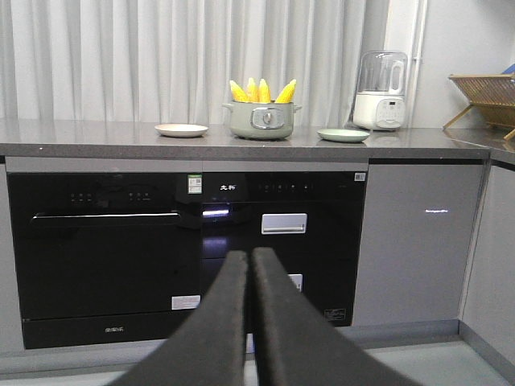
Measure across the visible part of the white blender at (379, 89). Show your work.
Physical size: about 22.6 cm
Edge pixels: (356, 89), (404, 91)
Size in pixels = sqrt((404 - 356)^2 + (91 - 89)^2) = 48 px
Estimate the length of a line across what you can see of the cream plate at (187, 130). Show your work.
Physical size: about 17.3 cm
Edge pixels: (158, 130), (206, 130)
Size in pixels = 206 - 158 = 48 px
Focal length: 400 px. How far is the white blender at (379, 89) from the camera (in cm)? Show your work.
Depth = focal length * physical size / size in pixels = 400 * 22.6 / 48 = 188.3 cm
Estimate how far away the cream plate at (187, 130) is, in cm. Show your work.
Depth = focal length * physical size / size in pixels = 400 * 17.3 / 48 = 144.2 cm
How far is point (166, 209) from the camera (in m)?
1.339
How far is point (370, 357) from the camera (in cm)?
6.5
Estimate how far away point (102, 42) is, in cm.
178.6
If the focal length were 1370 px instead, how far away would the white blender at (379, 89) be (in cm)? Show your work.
Depth = focal length * physical size / size in pixels = 1370 * 22.6 / 48 = 645.0 cm
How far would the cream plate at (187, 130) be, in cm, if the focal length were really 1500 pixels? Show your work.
Depth = focal length * physical size / size in pixels = 1500 * 17.3 / 48 = 540.6 cm
